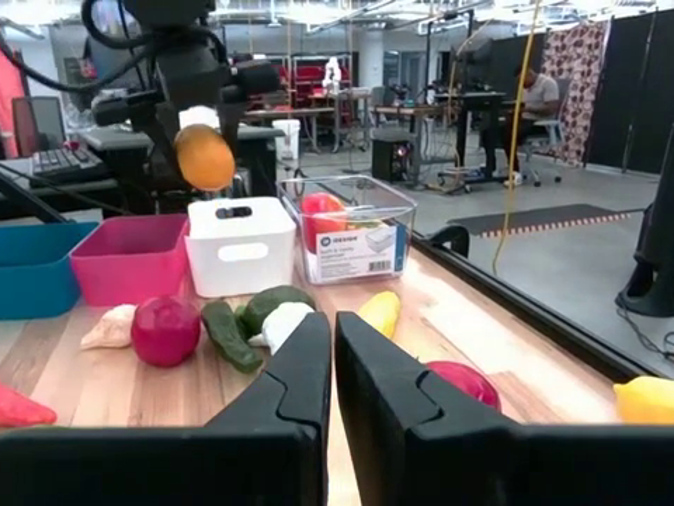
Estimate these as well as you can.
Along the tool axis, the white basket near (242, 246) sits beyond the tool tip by 17 inches.
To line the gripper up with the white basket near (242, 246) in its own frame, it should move 3 inches to the left and 5 inches down.
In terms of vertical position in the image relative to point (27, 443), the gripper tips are further up.
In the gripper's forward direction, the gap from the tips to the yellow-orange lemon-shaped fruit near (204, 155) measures 15 inches.
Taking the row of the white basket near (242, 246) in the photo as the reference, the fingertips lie below it.
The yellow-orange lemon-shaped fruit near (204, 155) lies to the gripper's left.
